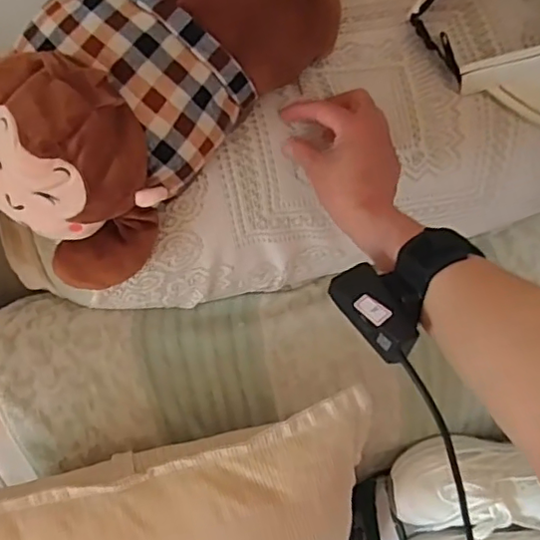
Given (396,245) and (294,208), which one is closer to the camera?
(396,245)

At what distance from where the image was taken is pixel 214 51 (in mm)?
465

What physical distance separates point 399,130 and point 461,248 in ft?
0.678

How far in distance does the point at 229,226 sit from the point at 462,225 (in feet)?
0.835

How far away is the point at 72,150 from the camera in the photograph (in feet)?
1.381

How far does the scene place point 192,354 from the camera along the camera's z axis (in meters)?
0.636

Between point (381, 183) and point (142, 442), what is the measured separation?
1.224 feet

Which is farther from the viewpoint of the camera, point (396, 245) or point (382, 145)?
point (382, 145)

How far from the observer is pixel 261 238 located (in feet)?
1.914

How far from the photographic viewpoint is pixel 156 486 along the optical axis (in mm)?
523

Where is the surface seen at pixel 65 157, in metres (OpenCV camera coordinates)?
(-0.154, -0.084, 0.422)

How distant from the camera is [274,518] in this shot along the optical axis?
0.547m

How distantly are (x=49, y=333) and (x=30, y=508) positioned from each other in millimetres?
176

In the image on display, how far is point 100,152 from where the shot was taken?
0.428 m

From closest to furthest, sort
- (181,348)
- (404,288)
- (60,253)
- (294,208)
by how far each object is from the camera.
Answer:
(404,288) < (60,253) < (294,208) < (181,348)

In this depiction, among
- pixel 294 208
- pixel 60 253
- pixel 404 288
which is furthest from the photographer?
pixel 294 208

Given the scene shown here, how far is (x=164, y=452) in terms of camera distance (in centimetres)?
55.5

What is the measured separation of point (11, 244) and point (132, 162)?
19.0 cm

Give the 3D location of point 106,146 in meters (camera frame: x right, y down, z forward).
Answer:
(-0.125, -0.093, 0.430)

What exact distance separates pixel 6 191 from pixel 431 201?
412 millimetres

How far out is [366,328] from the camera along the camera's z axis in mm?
415

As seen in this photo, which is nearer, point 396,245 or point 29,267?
point 396,245

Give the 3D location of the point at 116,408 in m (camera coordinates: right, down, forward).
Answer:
(-0.168, 0.151, 0.608)
